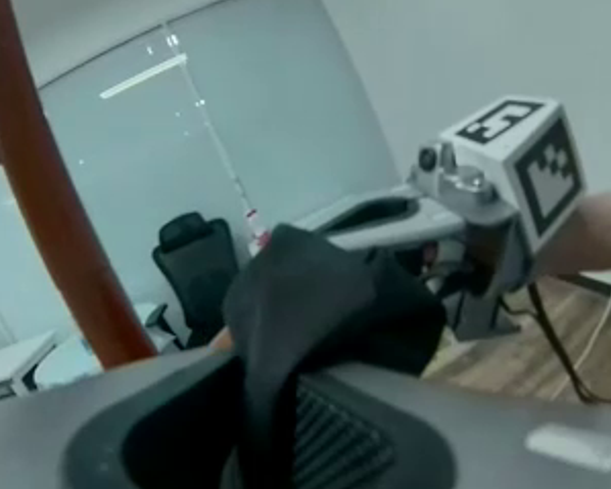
### Please report the distance between the lens and the spot at pixel (x=283, y=209). Answer in feet. Just the number.
7.0

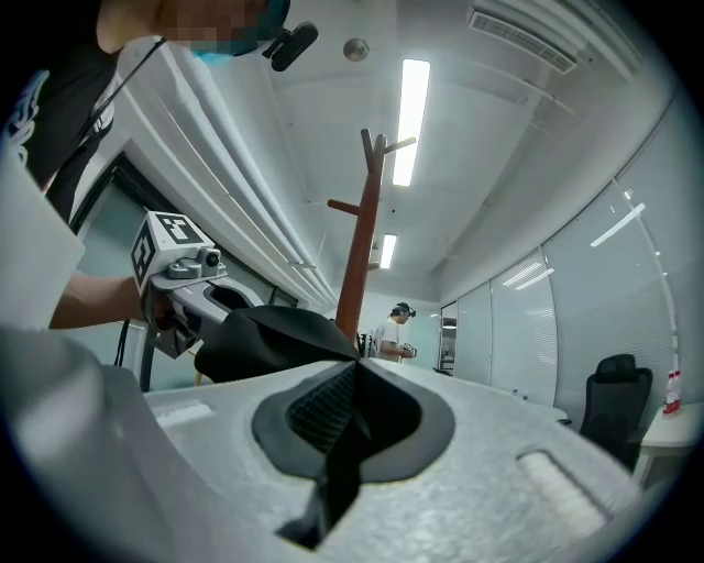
### Please report the distance between the lens and the spot at pixel (x=499, y=198). Answer in feet. Just the number.
6.8

